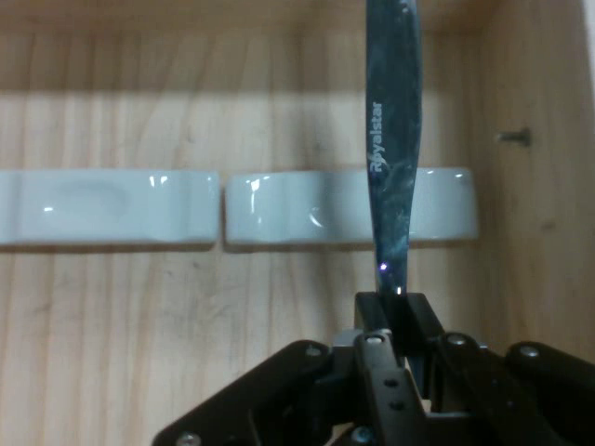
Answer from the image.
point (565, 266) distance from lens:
20.1 centimetres.
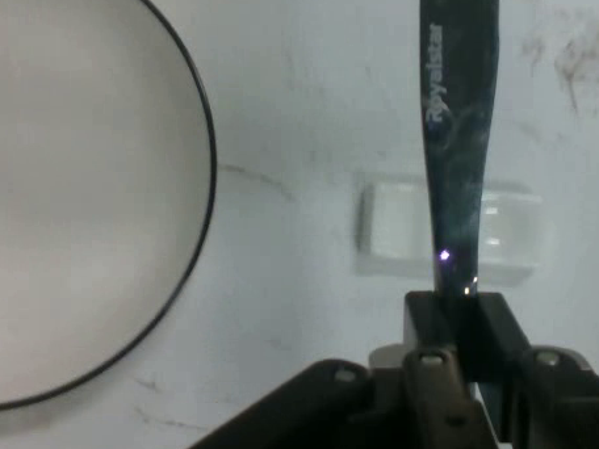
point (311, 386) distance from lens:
13.3 centimetres.
